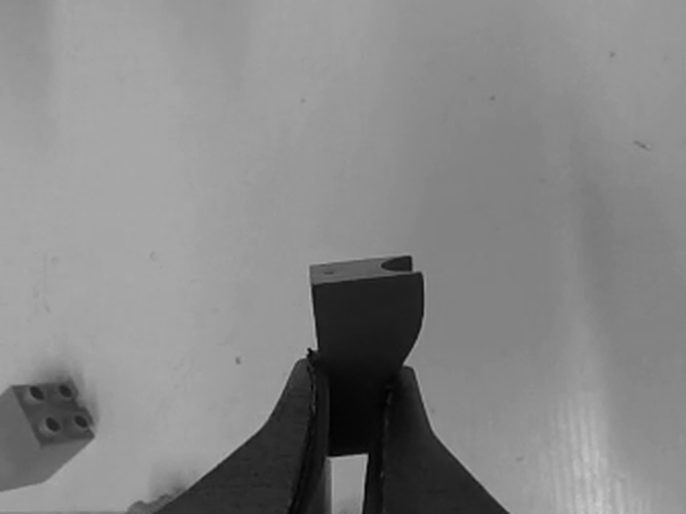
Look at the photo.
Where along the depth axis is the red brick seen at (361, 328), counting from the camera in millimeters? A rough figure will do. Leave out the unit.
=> 135
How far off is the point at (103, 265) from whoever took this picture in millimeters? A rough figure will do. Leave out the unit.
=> 370
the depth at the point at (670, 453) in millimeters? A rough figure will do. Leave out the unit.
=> 256
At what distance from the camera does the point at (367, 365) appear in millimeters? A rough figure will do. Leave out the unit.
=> 137
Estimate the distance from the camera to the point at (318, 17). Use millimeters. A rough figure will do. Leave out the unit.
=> 330
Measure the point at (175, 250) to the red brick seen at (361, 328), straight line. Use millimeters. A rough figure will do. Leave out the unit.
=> 231
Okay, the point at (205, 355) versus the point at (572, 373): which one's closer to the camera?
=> point at (572, 373)
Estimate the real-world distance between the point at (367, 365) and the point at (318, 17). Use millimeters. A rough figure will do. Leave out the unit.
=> 226
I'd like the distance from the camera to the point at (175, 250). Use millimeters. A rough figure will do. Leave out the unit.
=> 353
